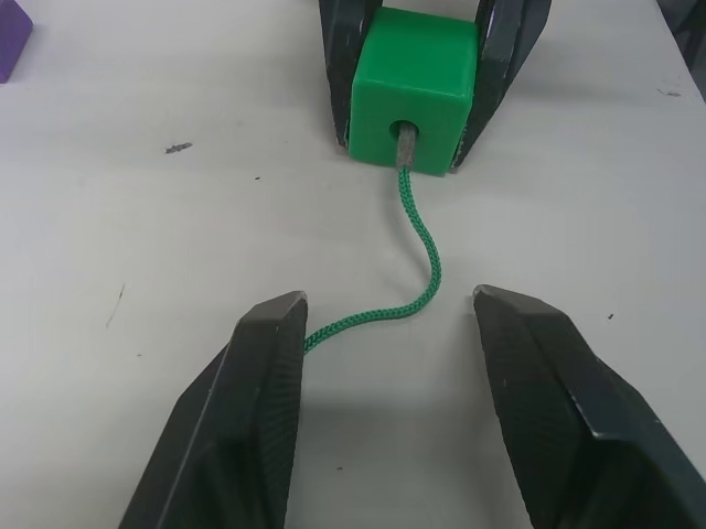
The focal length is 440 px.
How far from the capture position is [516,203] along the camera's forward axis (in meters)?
0.117

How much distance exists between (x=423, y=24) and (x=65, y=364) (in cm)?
11.3

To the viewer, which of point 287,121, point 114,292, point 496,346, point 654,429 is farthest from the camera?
point 287,121

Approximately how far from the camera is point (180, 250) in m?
0.106

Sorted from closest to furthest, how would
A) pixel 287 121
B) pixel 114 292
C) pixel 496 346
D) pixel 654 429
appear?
1. pixel 654 429
2. pixel 496 346
3. pixel 114 292
4. pixel 287 121

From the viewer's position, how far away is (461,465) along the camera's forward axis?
86mm

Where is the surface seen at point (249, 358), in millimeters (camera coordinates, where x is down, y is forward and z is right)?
(15, 67, -16)

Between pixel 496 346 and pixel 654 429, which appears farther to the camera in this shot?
pixel 496 346

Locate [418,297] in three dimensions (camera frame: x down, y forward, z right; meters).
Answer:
(0.008, 0.102, 0.015)

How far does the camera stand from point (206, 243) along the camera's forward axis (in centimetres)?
10.7

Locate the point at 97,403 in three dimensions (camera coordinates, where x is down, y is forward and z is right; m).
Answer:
(0.029, 0.088, -0.052)

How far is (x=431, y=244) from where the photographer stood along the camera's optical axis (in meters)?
0.107

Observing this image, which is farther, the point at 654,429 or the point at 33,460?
the point at 33,460

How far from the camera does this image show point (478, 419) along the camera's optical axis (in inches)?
3.54

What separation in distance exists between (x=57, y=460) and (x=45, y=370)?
0.062ft

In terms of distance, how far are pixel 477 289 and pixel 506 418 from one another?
32 millimetres

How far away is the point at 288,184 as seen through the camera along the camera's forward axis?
11.6cm

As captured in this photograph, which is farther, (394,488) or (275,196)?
(275,196)

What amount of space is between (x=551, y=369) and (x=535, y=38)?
85mm

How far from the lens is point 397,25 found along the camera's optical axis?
4.16 inches

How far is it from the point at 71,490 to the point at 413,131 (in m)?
0.104

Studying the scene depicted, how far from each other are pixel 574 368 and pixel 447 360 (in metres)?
0.035

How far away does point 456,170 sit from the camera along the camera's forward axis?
0.121 meters
